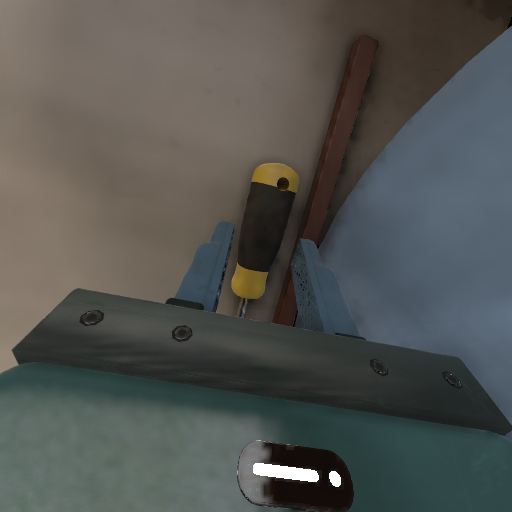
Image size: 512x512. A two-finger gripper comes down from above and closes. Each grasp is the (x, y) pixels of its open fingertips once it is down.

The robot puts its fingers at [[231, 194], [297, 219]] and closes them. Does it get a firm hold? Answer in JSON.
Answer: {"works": true}

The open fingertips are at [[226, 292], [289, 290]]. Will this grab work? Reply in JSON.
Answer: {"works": false, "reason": "off_balance"}

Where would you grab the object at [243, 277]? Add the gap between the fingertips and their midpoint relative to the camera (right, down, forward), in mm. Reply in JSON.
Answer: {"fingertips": [[225, 225], [291, 239]], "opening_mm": 54, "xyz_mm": [3, -18, 192]}

